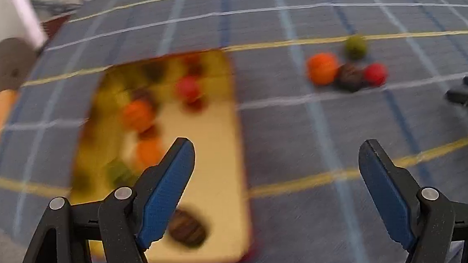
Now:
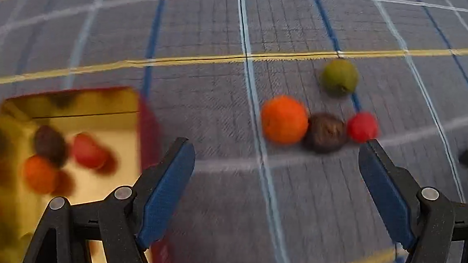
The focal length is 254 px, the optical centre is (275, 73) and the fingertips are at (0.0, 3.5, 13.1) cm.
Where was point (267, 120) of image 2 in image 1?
[310, 69]
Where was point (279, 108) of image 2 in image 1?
[317, 60]
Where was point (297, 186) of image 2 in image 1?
[334, 111]
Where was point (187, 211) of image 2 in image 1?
[258, 130]
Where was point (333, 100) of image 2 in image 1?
[354, 63]
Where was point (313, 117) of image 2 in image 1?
[340, 67]
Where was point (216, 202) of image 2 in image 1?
[278, 123]
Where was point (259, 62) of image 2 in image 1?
[298, 44]
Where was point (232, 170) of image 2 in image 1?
[288, 103]
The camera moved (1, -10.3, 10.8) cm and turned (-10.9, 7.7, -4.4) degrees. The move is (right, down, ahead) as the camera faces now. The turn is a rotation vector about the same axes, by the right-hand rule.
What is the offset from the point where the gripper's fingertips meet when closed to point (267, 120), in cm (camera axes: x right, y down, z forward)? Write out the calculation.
Same point in image 1: (310, 69)
Lens distortion: small
With the camera's turn undone = (310, 69) rotated by (10.9, -7.7, 4.4) degrees = (278, 22)
Disparity in y = 22 − 120 = -98 px
Pixels from centre = 22 − 73 = -51 px
Depth = (focal length × move down − pixels from centre × move ahead) ÷ disparity = (254 × (-10.3) − (-51) × 10.8) ÷ (-98) = (-2616.2 − (-550.8)) ÷ (-98) = -2065.4 ÷ (-98) = 21.1 cm
Right of the camera = (x − centre x) × depth ÷ focal length = (267 − 275) × 21.1 ÷ 254 = -0.7 cm
Down from the camera = (y − centre y) × depth ÷ focal length = (120 − 73) × 21.1 ÷ 254 = 3.9 cm
Offset = (right, down, depth) − fingertips = (-0.7, 3.9, 21.1) − (0.0, 3.5, 13.1) = (-0.7, 0.4, 8.0) cm
Is that point where the fingertips would close? no
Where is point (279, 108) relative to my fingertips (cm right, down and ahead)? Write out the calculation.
Same point in image 1: (317, 60)
Lens distortion: small
With the camera's turn undone = (317, 60) rotated by (10.9, -7.7, 4.4) degrees = (286, 13)
Disparity in y = 13 − 108 = -95 px
Pixels from centre = 13 − 73 = -60 px
Depth = (focal length × move down − pixels from centre × move ahead) ÷ disparity = (254 × (-10.3) − (-60) × 10.8) ÷ (-95) = (-2616.2 − (-648)) ÷ (-95) = -1968.2 ÷ (-95) = 20.7 cm
Right of the camera = (x − centre x) × depth ÷ focal length = (279 − 275) × 20.7 ÷ 254 = 0.3 cm
Down from the camera = (y − centre y) × depth ÷ focal length = (108 − 73) × 20.7 ÷ 254 = 2.9 cm
Offset = (right, down, depth) − fingertips = (0.3, 2.9, 20.7) − (0.0, 3.5, 13.1) = (0.3, -0.6, 7.6) cm
Is that point where the fingertips would close? no
